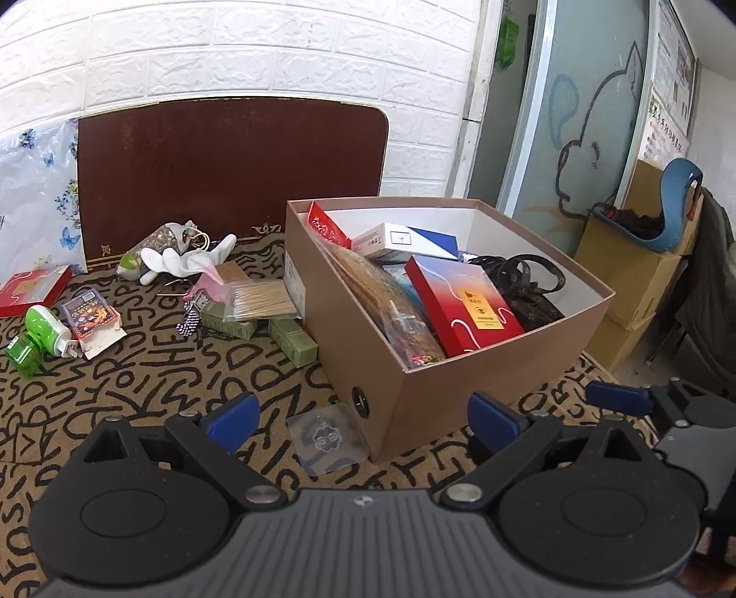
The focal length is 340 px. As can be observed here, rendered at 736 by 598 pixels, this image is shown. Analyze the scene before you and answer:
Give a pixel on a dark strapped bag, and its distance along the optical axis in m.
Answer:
(525, 280), 0.338 m

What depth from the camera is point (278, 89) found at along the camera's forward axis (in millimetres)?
438

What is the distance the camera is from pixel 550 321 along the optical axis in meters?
0.321

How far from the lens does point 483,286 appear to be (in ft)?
1.131

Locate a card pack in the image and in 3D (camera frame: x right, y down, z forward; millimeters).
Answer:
(87,315), at (-327, 5, 310)

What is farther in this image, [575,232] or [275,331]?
[575,232]

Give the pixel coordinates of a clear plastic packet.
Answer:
(329, 444)

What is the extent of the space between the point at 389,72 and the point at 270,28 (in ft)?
0.738

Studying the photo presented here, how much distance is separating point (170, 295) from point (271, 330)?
155 mm

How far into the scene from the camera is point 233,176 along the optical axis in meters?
0.452

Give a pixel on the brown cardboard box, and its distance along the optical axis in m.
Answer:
[441, 395], 0.222 m

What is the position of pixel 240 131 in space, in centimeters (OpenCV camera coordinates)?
(-17.4, -25.7, 41.9)

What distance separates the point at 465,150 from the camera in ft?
2.101

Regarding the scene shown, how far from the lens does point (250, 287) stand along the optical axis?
1.215ft

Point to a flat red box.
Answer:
(32, 289)

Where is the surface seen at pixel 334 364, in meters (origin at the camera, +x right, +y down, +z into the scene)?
(-0.025, 0.046, 0.298)

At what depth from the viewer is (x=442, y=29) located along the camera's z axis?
47.2 centimetres

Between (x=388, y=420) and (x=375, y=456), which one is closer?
(x=388, y=420)

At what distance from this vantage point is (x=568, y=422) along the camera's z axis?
29.7 cm

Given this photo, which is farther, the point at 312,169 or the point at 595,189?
the point at 595,189

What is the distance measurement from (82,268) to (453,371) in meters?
0.543

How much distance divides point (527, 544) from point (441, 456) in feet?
0.788

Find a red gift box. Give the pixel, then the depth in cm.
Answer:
[465, 305], 30.4 cm
